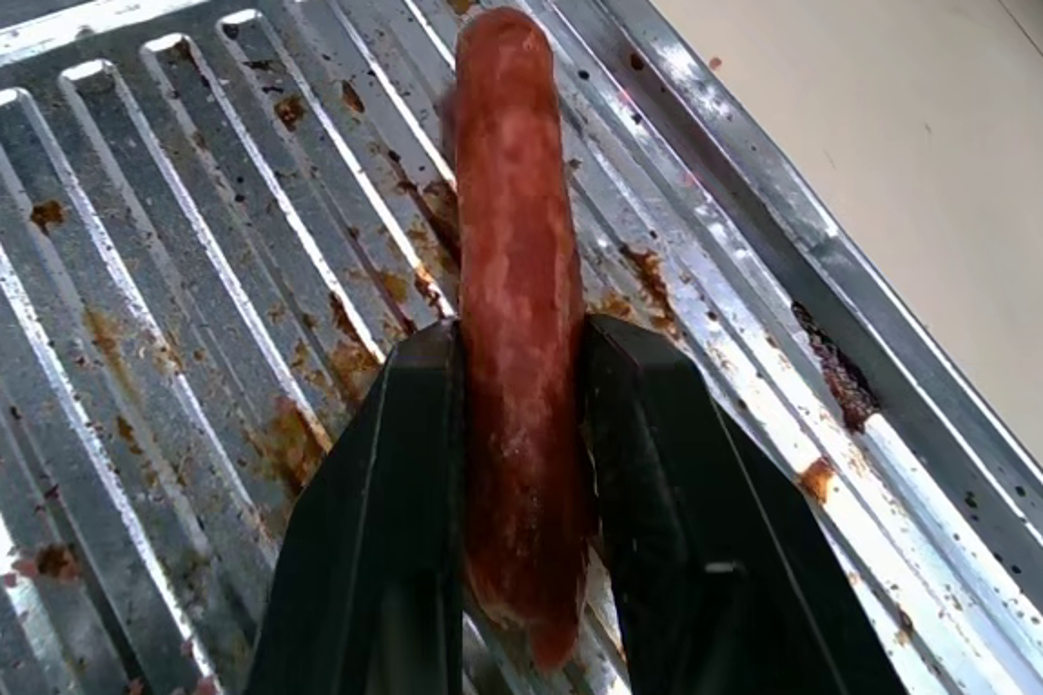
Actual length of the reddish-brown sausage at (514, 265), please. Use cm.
9.3 cm
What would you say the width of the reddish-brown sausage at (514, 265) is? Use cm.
1.6 cm
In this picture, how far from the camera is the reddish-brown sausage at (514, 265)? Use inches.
3.7 in
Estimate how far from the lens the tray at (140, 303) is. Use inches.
4.3 in
